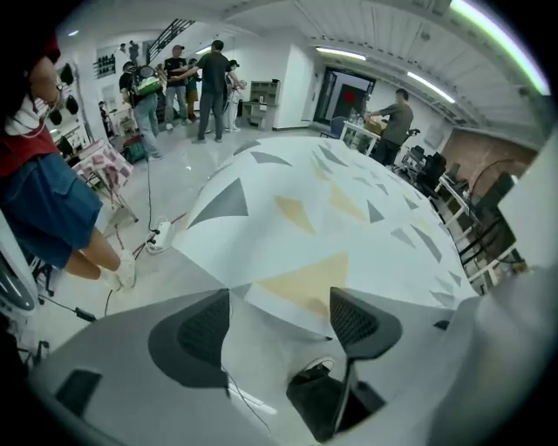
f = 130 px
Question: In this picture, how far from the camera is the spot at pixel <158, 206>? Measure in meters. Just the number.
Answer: 1.064

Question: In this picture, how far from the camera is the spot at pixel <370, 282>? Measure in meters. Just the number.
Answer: 0.155

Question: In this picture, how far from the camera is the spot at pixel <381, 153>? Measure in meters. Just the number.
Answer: 1.626

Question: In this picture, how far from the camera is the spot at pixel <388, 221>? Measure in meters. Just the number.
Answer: 0.231

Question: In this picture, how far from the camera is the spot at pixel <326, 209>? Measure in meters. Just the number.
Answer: 0.206

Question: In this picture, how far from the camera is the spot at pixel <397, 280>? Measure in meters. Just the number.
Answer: 0.159

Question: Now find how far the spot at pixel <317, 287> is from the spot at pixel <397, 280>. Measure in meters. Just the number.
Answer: 0.139

